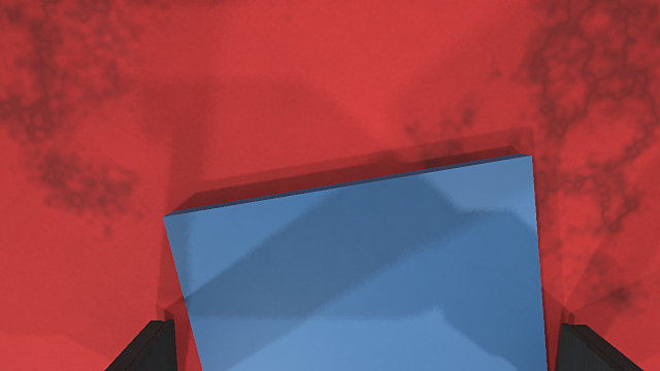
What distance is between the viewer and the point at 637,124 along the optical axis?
0.10 m

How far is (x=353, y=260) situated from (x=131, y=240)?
0.201ft

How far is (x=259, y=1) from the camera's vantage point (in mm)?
92

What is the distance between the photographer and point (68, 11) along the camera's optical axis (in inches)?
3.66

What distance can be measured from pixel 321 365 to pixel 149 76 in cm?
8.9

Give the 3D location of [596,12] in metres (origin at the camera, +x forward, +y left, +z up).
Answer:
(0.093, -0.066, 0.042)

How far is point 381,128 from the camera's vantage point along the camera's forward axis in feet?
0.32

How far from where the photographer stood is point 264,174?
0.329 ft

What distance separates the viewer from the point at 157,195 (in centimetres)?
10.2

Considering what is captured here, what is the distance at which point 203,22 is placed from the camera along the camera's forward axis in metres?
0.09

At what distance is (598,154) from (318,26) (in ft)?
0.26

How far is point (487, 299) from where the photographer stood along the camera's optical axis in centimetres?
10.0

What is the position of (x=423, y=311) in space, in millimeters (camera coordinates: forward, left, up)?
(101, -25, -34)

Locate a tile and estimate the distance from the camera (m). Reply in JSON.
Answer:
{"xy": [369, 274], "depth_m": 0.099}

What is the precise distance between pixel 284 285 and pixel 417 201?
4.1 cm
